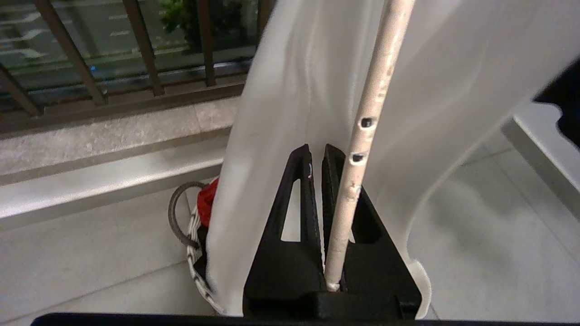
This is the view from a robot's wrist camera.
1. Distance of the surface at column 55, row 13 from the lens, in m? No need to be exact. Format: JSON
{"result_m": 0.54}
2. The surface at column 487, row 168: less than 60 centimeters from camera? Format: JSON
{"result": false}
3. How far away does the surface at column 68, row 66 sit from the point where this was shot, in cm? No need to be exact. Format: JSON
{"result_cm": 65}
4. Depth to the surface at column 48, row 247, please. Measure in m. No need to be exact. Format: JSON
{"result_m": 0.82}
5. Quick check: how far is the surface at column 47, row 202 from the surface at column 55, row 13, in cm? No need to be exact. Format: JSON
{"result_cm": 52}
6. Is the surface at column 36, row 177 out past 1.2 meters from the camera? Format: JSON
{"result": false}
